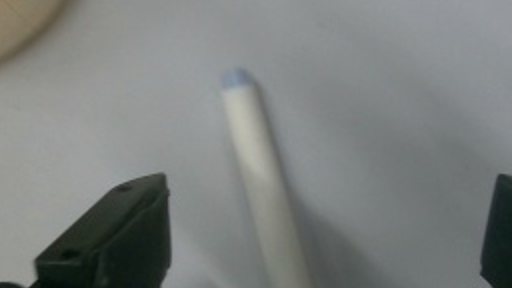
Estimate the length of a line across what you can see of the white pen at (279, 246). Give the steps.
Actual size ≈ 1.3 cm
Endpoints: (262, 251), (299, 241)
Size in the image = √((299 - 262)² + (251 - 241)²) = 38 px
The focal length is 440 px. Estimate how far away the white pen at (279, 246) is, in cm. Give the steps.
Distance from the camera = focal length · actual size / size in the image = 440 · 1.3 / 38 = 15.1 cm
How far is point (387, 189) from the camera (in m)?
0.153
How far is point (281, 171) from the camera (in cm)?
15.6
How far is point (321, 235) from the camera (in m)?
0.151
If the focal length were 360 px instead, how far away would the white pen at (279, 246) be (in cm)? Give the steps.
Distance from the camera = focal length · actual size / size in the image = 360 · 1.3 / 38 = 12.3 cm
